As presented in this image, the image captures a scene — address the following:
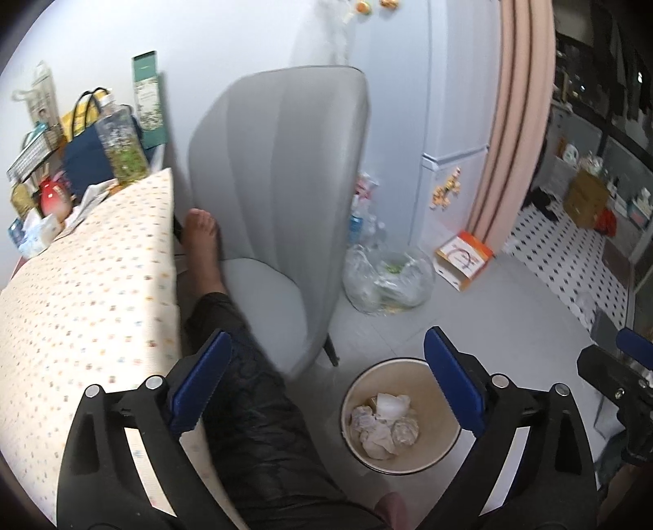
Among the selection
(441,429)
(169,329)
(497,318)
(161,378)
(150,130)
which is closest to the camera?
(161,378)

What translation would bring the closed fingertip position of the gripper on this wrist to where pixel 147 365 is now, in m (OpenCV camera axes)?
(-0.149, 0.053, 0.028)

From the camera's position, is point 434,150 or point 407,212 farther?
point 407,212

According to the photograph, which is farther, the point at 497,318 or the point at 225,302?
the point at 497,318

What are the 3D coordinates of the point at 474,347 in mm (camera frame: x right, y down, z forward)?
(606, 356, 854)

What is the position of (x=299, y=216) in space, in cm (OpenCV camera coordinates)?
(-4.8, -8.1, 45.2)

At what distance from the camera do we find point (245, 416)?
274mm

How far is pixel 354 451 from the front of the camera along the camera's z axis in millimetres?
344

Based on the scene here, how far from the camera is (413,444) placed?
50.5 centimetres

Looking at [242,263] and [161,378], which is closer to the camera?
[161,378]

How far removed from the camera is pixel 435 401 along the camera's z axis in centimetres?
47.3

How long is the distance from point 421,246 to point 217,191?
0.81m

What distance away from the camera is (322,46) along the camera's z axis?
723 mm

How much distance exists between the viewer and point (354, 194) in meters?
0.32

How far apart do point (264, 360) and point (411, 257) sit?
61.7 centimetres

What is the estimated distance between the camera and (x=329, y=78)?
1.044 feet

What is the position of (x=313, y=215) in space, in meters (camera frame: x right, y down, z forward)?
(-0.020, -0.068, 0.376)

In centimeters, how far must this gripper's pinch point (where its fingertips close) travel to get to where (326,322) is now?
33.7

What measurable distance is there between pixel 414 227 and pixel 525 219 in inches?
48.52

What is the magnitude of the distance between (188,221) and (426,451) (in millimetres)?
748

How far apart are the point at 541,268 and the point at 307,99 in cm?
153.6

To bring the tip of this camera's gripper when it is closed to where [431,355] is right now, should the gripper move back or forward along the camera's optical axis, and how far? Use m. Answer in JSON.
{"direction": "back", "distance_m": 0.027}

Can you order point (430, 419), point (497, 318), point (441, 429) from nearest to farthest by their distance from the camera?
point (441, 429), point (430, 419), point (497, 318)

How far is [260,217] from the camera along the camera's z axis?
1.839 ft

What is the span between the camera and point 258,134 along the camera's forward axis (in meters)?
0.46

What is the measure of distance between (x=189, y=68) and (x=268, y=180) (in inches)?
25.10

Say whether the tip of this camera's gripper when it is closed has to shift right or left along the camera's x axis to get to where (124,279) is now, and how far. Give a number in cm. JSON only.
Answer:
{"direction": "left", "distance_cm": 23.6}
